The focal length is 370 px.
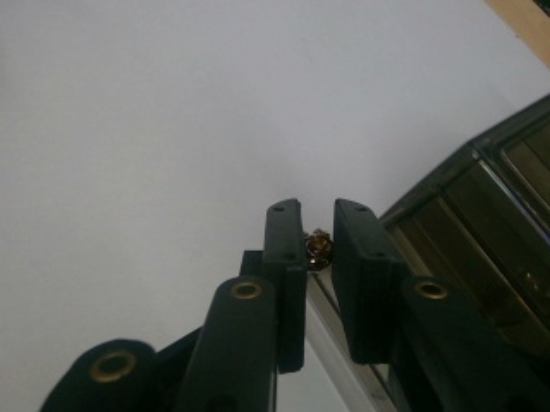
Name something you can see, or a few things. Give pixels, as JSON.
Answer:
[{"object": "small brass drawer knob", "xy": [317, 246]}]

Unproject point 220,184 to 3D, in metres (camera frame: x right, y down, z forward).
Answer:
(-0.035, -0.014, 0.242)

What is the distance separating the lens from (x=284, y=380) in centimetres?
20.2

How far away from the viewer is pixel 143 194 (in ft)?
0.76

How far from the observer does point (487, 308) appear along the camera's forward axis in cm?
19.1

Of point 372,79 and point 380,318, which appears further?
point 372,79

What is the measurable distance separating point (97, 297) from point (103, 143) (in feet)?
0.32

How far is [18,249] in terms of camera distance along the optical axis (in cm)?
20.5

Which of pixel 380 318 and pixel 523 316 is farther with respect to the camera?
pixel 523 316

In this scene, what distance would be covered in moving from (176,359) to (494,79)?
36.6 centimetres

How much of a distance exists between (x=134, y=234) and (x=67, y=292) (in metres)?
0.05

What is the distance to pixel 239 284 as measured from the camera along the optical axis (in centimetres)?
7.1

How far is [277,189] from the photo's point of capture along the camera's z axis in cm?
24.7

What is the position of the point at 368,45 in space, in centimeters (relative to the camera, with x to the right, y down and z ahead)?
(8.0, -13.7, 31.7)

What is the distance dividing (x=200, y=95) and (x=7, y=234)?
5.80 inches

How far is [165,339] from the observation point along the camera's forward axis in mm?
200

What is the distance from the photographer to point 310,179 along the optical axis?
0.834ft
